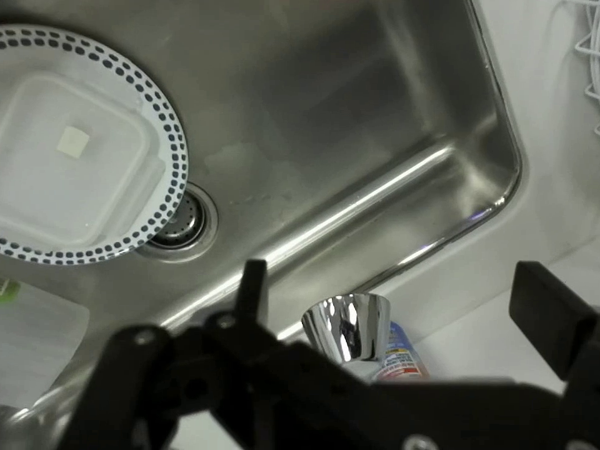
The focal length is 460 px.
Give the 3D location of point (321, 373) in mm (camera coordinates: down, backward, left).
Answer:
(29, -89, -4)

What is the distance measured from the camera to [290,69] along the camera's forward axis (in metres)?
0.477

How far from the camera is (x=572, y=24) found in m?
0.379

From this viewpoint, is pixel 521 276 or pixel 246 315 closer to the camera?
pixel 246 315

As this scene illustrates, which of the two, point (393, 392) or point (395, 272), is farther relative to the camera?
point (395, 272)

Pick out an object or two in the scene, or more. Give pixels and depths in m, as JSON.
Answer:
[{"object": "translucent lid", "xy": [62, 169], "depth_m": 0.483}, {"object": "drain", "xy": [188, 219], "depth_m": 0.561}]

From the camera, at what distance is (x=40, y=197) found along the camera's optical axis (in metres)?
0.492

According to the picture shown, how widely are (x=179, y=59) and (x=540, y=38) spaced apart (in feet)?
1.074

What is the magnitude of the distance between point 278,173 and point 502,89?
10.08 inches

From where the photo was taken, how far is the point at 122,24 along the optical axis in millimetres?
428

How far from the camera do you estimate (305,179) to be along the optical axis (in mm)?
553

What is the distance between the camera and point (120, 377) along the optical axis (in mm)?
94

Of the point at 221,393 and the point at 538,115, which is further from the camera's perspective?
the point at 538,115

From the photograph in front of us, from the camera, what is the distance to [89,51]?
432 millimetres

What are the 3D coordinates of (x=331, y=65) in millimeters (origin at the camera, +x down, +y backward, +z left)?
(-166, -477, -33)

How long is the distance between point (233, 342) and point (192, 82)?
412 mm

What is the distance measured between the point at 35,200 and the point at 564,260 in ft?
1.959

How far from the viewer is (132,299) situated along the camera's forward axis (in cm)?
59.3
